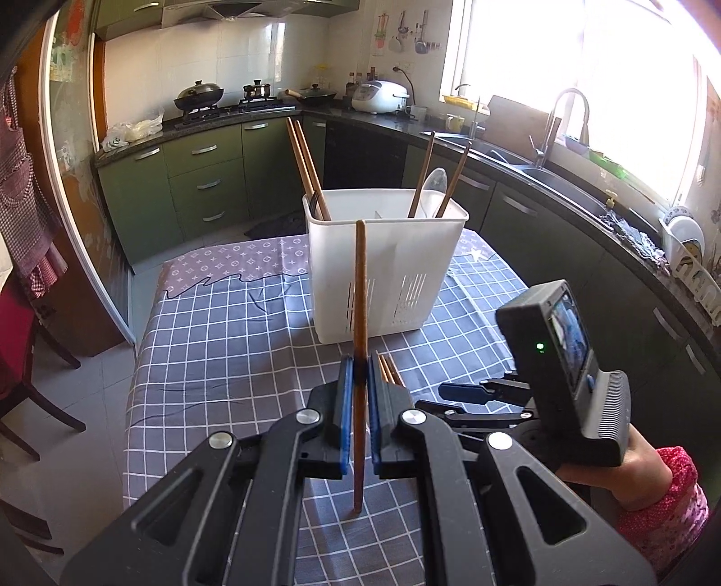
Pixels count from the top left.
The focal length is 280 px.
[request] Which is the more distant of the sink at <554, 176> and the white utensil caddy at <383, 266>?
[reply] The sink is the more distant one.
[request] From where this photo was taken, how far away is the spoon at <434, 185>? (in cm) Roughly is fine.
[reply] The depth is 25 cm.
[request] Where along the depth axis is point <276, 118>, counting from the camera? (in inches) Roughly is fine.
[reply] Maybe 53 in.
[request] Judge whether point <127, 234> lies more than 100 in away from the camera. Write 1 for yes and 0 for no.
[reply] 0
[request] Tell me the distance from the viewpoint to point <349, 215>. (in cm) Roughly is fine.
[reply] The depth is 26 cm.
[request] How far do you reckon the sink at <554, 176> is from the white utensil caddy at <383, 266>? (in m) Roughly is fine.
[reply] Best guess: 1.13 m.
